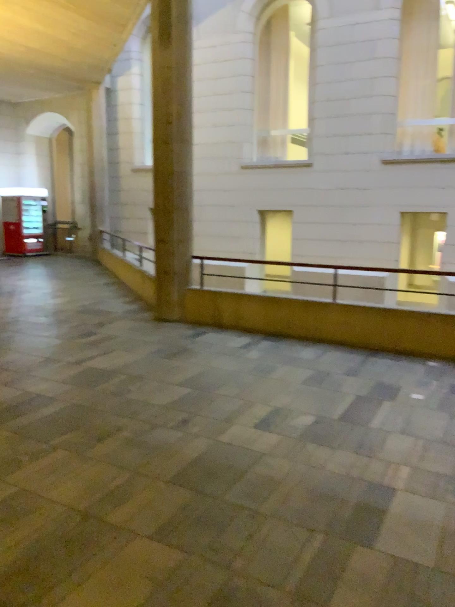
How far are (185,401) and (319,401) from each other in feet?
3.63

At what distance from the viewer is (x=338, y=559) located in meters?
2.27

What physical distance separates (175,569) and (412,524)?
120cm

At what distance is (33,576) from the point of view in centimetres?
214

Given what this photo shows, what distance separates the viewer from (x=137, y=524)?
2500mm

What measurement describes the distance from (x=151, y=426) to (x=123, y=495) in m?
0.88

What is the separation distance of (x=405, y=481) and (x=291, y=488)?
68 centimetres

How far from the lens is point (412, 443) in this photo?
3.42m

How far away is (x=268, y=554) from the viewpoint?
2.30m

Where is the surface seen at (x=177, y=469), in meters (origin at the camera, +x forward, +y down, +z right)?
(3.03, 1.03, -0.29)

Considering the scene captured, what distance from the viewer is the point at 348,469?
307 centimetres

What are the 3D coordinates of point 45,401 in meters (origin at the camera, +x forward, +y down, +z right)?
(4.02, 0.82, -1.44)

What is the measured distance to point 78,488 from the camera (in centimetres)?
280

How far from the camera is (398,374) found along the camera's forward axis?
4875 millimetres

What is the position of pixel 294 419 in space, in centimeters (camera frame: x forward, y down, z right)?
(378, 92, 50)

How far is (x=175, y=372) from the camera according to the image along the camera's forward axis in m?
4.79
